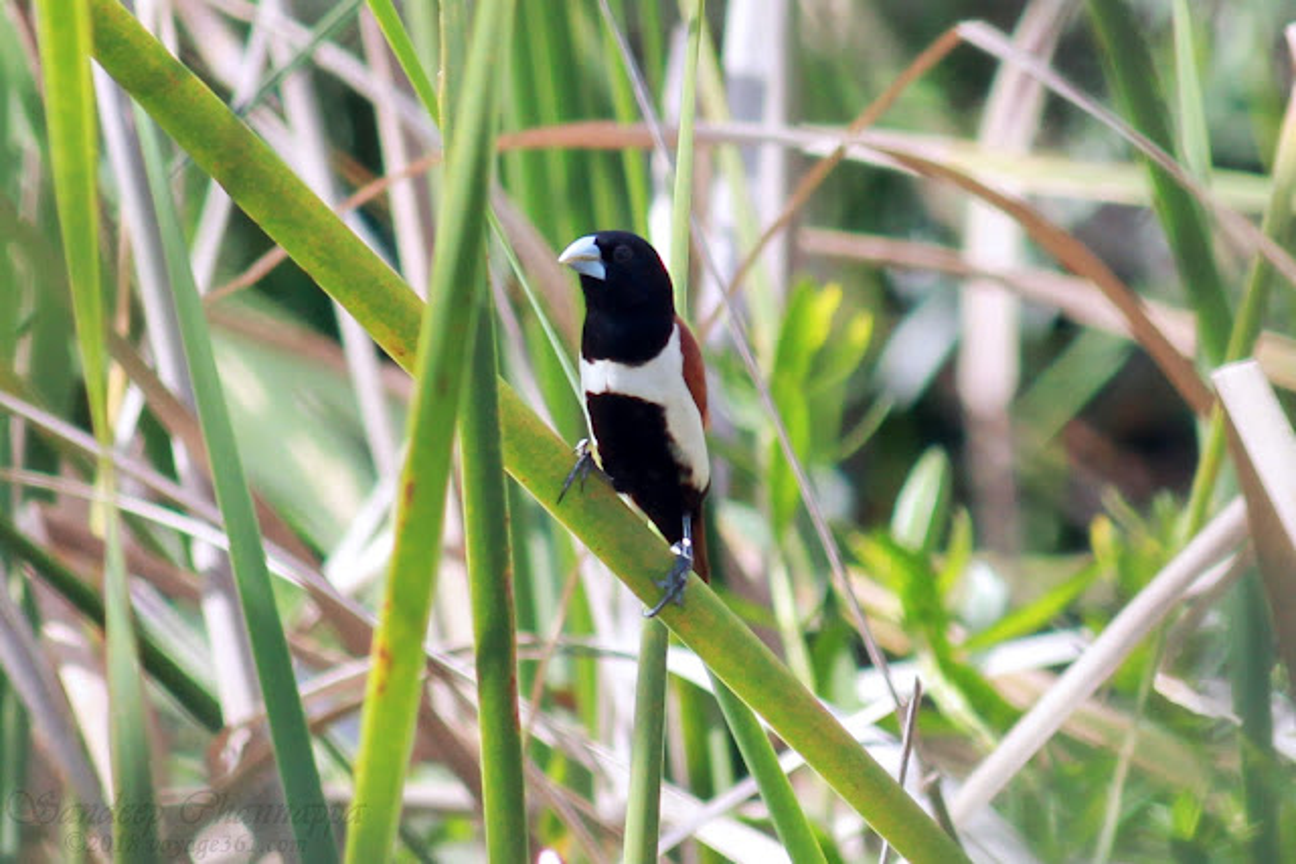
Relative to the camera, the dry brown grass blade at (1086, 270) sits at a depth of 22.5 inches.
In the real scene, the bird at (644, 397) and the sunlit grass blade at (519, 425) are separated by 5.8 inches, point to point.
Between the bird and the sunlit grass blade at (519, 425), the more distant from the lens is the bird.
